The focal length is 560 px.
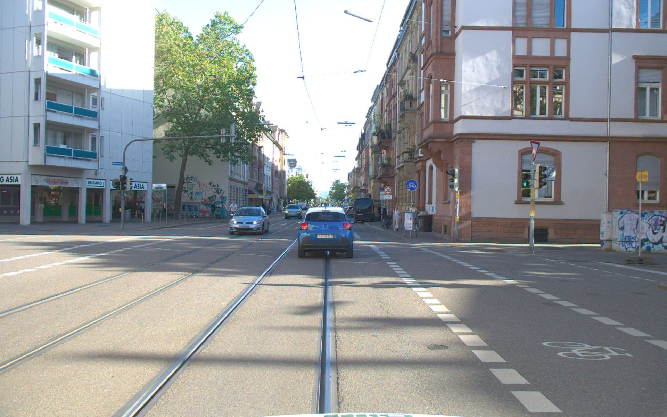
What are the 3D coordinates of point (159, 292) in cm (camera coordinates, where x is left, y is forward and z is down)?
(311, 976, 145)

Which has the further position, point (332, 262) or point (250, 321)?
point (332, 262)

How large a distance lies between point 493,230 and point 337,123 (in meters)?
28.0

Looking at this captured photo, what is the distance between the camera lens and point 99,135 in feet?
131

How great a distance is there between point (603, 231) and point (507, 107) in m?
7.14

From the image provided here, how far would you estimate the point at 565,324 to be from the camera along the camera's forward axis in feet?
24.8

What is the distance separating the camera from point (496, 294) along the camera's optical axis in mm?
9993

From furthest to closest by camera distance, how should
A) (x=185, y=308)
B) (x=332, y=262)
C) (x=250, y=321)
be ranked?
(x=332, y=262)
(x=185, y=308)
(x=250, y=321)

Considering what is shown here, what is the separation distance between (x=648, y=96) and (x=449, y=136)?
9497 millimetres

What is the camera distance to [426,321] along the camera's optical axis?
24.4 feet

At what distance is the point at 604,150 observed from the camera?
2670 cm

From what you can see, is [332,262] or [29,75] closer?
[332,262]

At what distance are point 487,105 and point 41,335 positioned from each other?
23431mm

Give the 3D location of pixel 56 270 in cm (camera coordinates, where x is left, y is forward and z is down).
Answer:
(661, 1314, 145)

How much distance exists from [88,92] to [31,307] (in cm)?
3613

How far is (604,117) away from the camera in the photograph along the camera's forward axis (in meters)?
26.7

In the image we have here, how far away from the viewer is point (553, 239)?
26149mm

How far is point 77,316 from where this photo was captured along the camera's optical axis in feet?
24.9

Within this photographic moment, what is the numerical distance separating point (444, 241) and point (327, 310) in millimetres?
18281

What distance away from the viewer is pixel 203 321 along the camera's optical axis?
24.6 feet

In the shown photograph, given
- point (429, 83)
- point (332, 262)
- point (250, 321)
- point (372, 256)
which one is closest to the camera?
point (250, 321)

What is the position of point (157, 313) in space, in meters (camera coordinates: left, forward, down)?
(2.56, 7.91, 1.46)

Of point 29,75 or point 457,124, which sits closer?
point 457,124
